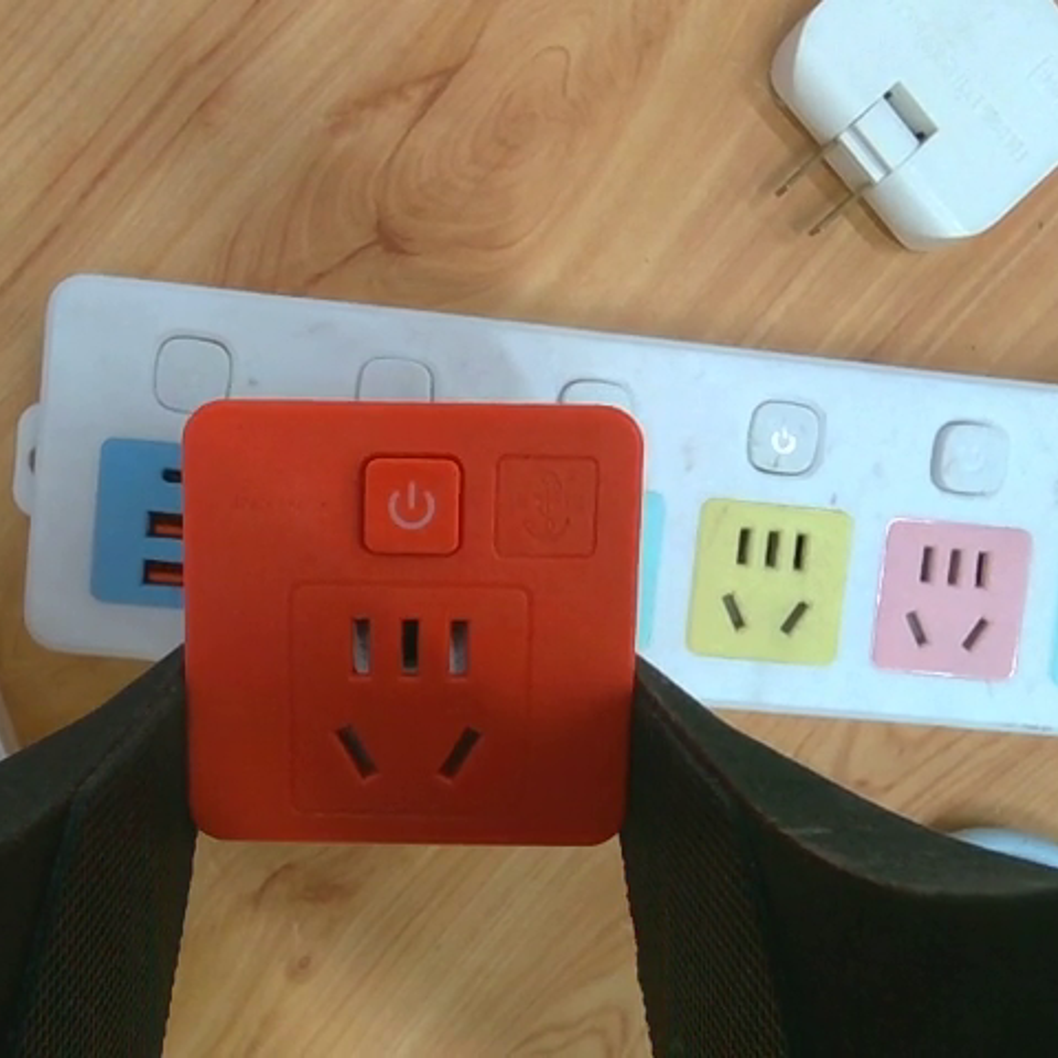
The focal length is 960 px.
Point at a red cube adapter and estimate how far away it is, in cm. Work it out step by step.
Location: (411, 629)
Opposite edges: (186, 620), (633, 625)
Size in the image = √((633 − 186)² + (625 − 620)²) = 447 px
Actual size ≈ 5.7 cm
Depth = focal length × actual size ÷ size in the image = 960 × 5.7 ÷ 447 = 12.2 cm
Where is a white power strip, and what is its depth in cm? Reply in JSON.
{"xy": [966, 598], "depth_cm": 20.8}
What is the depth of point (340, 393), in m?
0.20
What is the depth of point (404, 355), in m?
0.20
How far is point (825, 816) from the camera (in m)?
0.08
